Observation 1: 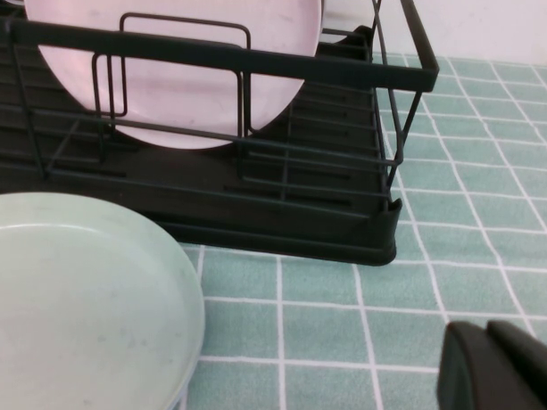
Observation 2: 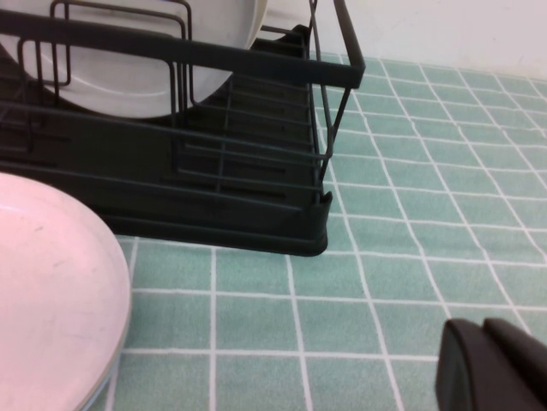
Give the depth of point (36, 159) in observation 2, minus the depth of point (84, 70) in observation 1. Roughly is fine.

-2 in

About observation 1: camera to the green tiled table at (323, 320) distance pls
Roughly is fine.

12 in

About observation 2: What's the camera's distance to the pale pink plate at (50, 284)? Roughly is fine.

11 in

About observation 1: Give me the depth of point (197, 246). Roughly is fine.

14 in

